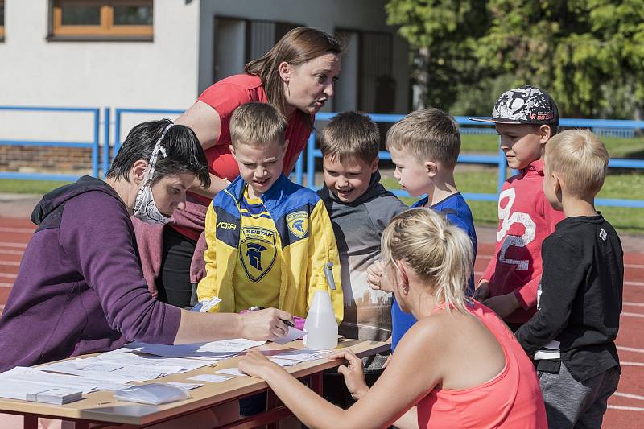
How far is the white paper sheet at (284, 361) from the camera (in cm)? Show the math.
Edges: (269, 358), (296, 364)
Real size ~ 9.2 cm
Size in pixels = sqrt((296 - 269)**2 + (364 - 358)**2) = 28 px
Focal length ~ 970 px
Distance from the camera = focal length * real size / size in pixels = 970 * 9.2 / 28 = 318.7 cm
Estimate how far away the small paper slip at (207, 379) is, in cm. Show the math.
Edges: (188, 378), (231, 378)
Real size ~ 13.5 cm
Size in pixels = 231 - 188 = 43 px
Distance from the camera = focal length * real size / size in pixels = 970 * 13.5 / 43 = 304.5 cm
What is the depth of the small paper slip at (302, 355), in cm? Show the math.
Edges: (271, 357), (332, 351)
Real size ~ 21.8 cm
Size in pixels = sqrt((332 - 271)**2 + (357 - 351)**2) = 61 px
Distance from the camera = focal length * real size / size in pixels = 970 * 21.8 / 61 = 346.7 cm
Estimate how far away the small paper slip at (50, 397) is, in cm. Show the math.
Edges: (25, 396), (82, 396)
Real size ~ 15.8 cm
Size in pixels = 82 - 25 = 57 px
Distance from the camera = focal length * real size / size in pixels = 970 * 15.8 / 57 = 268.9 cm
